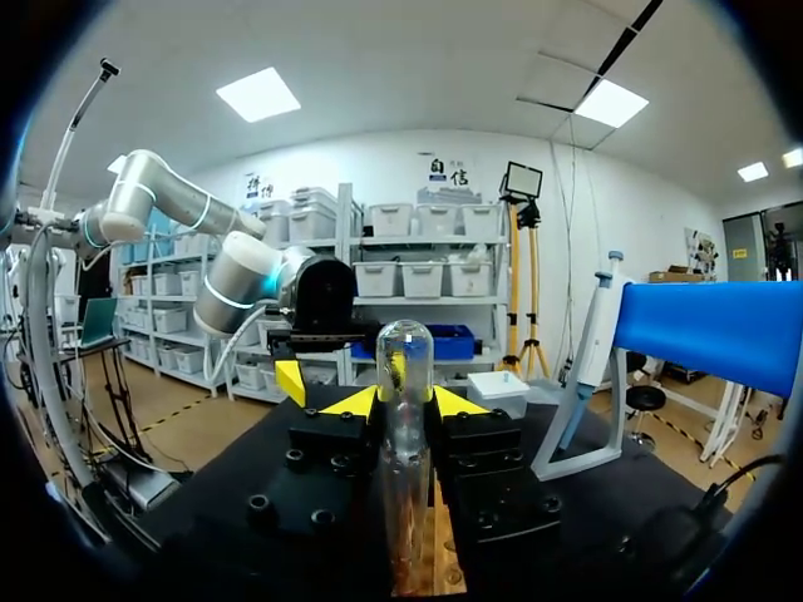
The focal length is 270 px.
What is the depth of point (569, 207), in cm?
222.4
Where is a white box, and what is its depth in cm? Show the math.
Pixel: (422, 276)
Edges: (403, 280), (442, 280)
Size in pixels = 442 − 403 = 39 px
True size ≈ 25.3 cm
Depth = focal length × true size ÷ size in pixels = 270 × 25.3 ÷ 39 = 175.2 cm
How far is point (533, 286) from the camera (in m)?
1.843
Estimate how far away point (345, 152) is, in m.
2.365
